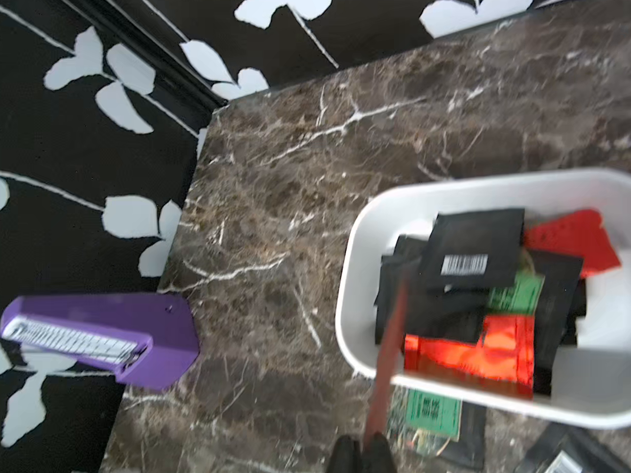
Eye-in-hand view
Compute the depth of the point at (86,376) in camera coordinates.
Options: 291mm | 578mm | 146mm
578mm

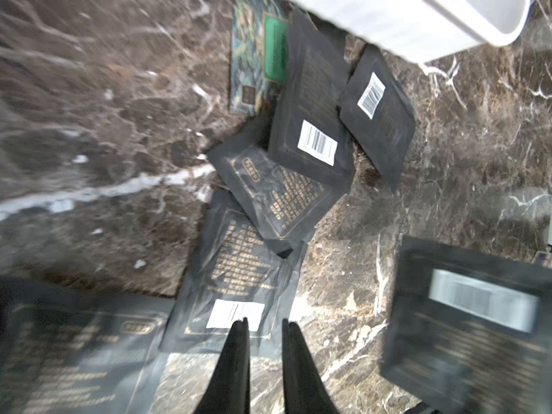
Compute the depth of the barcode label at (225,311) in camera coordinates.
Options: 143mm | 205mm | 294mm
143mm

